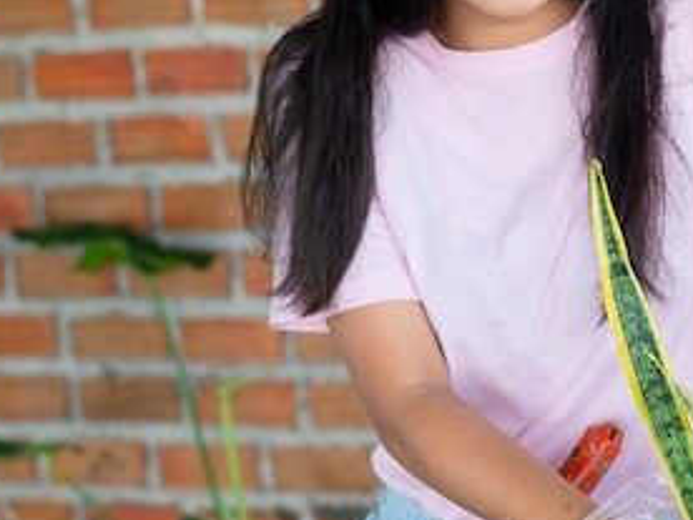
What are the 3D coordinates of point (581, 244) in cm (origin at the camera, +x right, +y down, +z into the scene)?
(17, -1, 140)

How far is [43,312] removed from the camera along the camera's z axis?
9.02 ft

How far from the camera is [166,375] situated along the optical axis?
108 inches

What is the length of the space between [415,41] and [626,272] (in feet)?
1.41

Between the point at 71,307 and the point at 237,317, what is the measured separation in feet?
0.79

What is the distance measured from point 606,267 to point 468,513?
42cm

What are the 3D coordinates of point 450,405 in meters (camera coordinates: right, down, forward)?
(0.07, 0.10, 1.35)

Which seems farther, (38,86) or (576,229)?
(38,86)

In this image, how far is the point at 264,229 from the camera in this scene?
1530mm

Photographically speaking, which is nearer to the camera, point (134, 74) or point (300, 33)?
point (300, 33)

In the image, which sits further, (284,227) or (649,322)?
(284,227)

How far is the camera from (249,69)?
8.54 feet

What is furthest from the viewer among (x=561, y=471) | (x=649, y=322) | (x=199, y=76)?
(x=199, y=76)

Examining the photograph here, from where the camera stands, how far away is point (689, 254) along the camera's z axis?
1.38m

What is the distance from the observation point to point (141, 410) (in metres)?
2.76

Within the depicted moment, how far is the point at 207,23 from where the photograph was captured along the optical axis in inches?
102

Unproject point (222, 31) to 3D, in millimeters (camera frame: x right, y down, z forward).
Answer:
(-166, -305, 2599)

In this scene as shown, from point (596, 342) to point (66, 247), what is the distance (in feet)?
4.66

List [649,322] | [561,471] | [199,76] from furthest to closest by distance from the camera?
[199,76]
[561,471]
[649,322]

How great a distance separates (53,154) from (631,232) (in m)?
1.47

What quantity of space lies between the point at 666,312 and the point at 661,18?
21cm

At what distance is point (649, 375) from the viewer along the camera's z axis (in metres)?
1.07

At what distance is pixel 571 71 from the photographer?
140 cm
